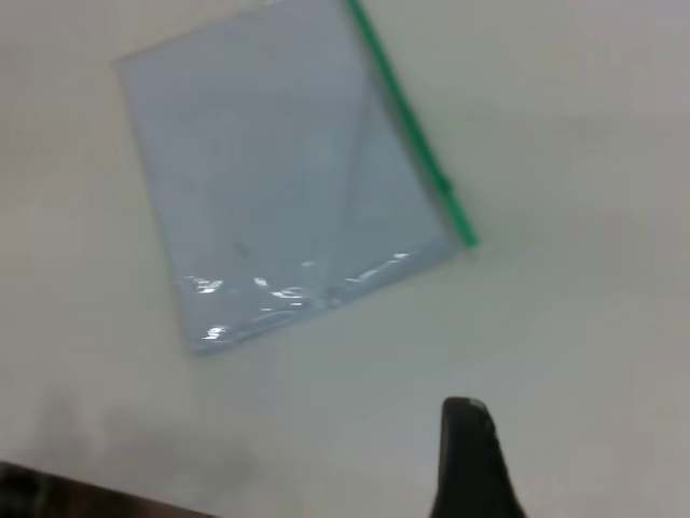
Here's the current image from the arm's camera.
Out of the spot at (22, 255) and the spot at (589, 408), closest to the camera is the spot at (589, 408).
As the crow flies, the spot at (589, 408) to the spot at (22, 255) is eighteen inches.
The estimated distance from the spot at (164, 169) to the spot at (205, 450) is ten inches.
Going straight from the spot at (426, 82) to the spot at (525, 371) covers ten inches.
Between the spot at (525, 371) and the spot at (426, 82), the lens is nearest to the spot at (525, 371).
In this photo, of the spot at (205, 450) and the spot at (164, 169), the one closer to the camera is the spot at (205, 450).
